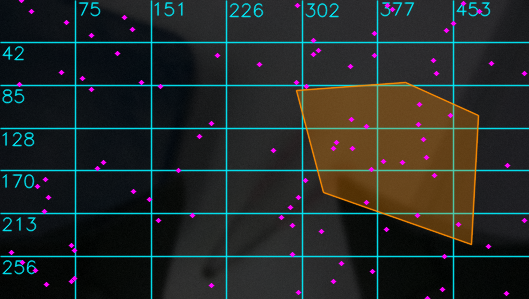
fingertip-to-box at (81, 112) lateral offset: left 131 mm
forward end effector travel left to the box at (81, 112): 63 mm
